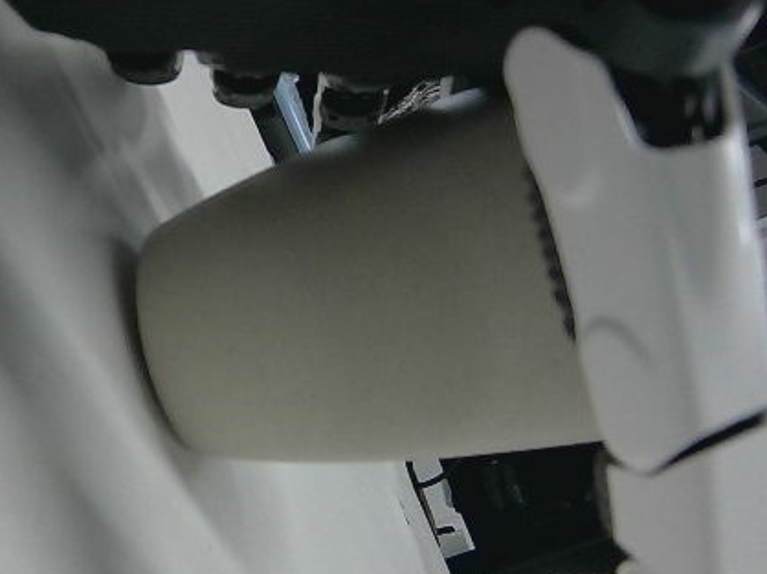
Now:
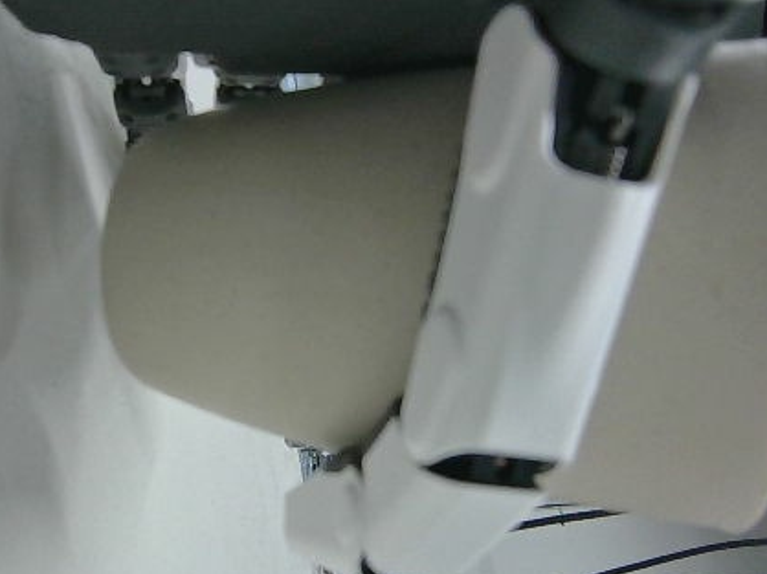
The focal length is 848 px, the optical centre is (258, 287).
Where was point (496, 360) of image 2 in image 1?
moved
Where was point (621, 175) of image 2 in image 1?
moved
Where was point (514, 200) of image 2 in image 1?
moved
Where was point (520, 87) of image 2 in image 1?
moved
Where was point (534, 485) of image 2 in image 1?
on the gripper
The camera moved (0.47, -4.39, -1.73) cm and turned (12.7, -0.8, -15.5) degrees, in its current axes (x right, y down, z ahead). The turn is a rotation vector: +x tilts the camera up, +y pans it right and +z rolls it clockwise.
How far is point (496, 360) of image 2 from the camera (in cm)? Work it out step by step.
In image 1: it moved, so can't triangulate
Estimated depth ≈ 8.2 cm
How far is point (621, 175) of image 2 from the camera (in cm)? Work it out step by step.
In image 1: it moved, so can't triangulate
Estimated depth ≈ 7.5 cm
